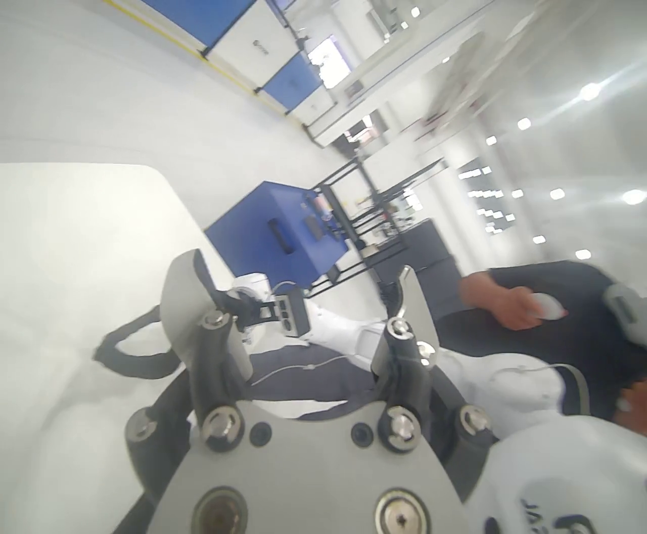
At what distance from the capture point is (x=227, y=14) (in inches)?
105.34

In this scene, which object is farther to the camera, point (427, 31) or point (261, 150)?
point (427, 31)

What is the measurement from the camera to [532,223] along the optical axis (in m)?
5.78

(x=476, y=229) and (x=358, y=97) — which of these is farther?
(x=476, y=229)

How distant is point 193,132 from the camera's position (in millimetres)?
2070

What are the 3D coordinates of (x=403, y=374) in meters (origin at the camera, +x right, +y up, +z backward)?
(0.028, -0.034, -0.076)

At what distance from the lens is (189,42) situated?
8.936 feet

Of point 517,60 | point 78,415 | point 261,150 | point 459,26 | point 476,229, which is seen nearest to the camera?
point 78,415

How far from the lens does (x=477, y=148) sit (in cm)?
608.2

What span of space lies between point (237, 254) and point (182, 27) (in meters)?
3.29

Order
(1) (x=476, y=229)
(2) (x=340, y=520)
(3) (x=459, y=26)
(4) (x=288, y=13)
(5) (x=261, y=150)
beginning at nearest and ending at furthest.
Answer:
1. (2) (x=340, y=520)
2. (5) (x=261, y=150)
3. (4) (x=288, y=13)
4. (3) (x=459, y=26)
5. (1) (x=476, y=229)

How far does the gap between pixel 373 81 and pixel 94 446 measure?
6.37 metres

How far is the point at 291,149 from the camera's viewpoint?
441.6cm

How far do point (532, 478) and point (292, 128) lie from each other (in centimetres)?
601.1

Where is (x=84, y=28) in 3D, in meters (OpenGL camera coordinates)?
(-1.635, 1.698, -1.462)

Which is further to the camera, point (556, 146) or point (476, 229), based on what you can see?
point (476, 229)

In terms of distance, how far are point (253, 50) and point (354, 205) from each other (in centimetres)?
359.9

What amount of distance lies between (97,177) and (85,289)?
280mm

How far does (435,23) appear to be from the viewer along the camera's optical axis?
4106mm

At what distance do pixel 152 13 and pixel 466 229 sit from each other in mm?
6978

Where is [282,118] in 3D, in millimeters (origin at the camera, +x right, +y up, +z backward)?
(-667, 3107, -4981)

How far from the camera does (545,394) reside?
0.34m

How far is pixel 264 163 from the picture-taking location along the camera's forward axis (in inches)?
121.67
